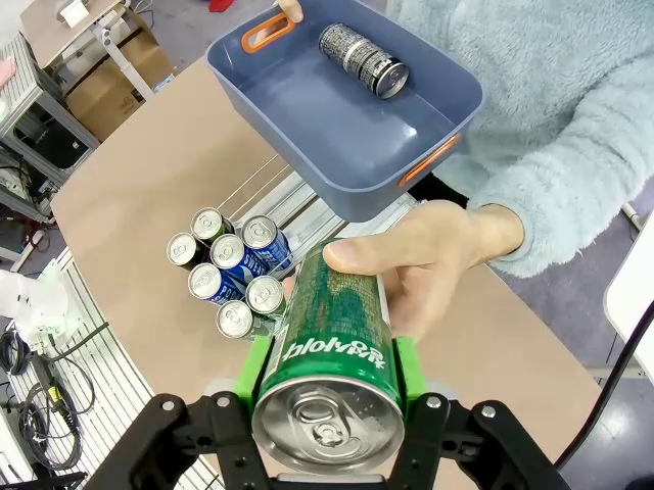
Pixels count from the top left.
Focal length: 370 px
Query: Please report the distance between the lens and the spot at x=235, y=293.
Result: 54.1 centimeters
Query: Which is the closer of the two, the spot at x=182, y=386 or the spot at x=508, y=106?
Result: the spot at x=508, y=106
Query: Work out which of the spot at x=156, y=172 and the spot at x=569, y=46 is closer to the camera.
Result: the spot at x=569, y=46
Query: Where along the depth axis is the spot at x=382, y=136, counting from the camera?
Result: 41.5 centimeters
Query: The spot at x=519, y=65 — depth?
Result: 38.0 centimeters
